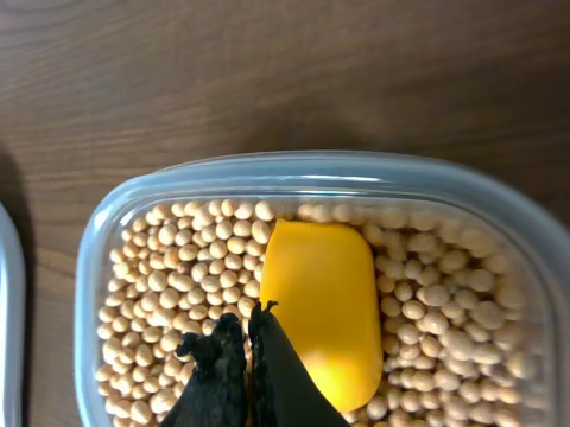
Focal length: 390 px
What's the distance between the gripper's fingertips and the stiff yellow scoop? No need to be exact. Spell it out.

three centimetres

